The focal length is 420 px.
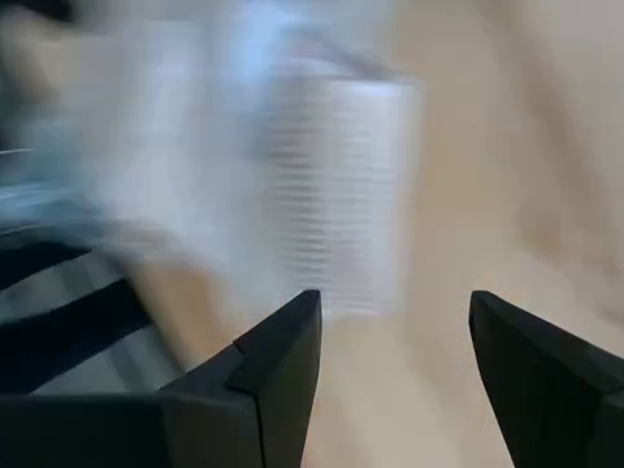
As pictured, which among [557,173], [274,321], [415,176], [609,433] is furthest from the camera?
[415,176]

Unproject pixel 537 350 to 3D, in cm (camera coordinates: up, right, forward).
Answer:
(-2.0, 3.9, 6.9)

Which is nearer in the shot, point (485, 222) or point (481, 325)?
point (481, 325)

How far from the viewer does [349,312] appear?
0.196m

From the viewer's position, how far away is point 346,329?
20.3 centimetres

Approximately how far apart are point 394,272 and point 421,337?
0.032 meters

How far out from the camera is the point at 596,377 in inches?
2.28

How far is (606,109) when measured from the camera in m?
0.126

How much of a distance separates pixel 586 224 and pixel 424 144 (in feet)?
0.214

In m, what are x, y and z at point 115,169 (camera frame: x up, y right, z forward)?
(0.034, -0.104, 0.235)

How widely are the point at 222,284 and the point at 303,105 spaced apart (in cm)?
10.9

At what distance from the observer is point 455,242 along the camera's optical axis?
164 mm

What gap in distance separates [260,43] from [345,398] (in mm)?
174

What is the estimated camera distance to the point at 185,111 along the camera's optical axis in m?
0.208

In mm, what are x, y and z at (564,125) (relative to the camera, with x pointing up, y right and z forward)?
(37, 85, 133)

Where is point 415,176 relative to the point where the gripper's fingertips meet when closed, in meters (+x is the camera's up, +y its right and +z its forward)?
(0.042, 0.019, 0.058)

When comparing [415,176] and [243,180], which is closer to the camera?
[415,176]

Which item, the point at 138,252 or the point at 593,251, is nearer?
the point at 593,251

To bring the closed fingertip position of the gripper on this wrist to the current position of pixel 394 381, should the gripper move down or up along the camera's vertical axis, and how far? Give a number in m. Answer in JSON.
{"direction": "down", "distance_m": 0.052}

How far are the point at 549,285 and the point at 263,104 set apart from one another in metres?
0.138

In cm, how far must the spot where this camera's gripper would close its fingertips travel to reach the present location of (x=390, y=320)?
8.6

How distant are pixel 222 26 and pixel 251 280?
118mm

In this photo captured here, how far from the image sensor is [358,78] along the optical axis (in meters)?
0.162

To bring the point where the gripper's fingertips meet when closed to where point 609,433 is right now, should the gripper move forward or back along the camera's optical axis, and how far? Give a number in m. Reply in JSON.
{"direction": "back", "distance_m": 0.055}

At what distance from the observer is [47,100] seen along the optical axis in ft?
0.837

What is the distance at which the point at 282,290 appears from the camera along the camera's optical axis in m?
0.208

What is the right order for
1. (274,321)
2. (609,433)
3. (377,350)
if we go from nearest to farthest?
(609,433) → (274,321) → (377,350)
